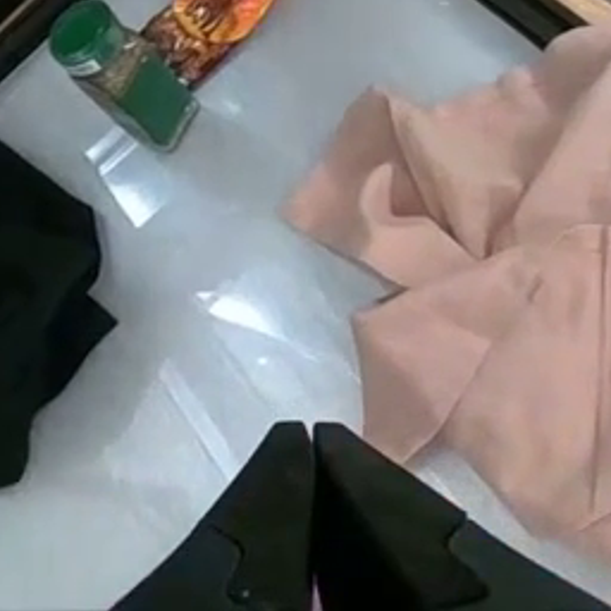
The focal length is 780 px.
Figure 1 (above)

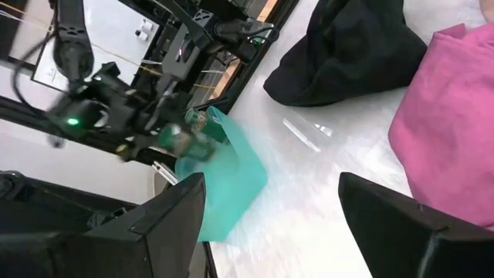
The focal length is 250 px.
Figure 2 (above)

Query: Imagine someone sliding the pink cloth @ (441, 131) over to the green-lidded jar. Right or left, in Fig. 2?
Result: left
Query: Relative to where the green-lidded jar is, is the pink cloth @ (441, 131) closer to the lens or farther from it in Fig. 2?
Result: closer
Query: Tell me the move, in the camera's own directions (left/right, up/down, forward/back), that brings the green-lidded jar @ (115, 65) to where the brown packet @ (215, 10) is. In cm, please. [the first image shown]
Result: 5.7 right / 6.7 up / 8.4 forward
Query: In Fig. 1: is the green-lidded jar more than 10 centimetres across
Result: no
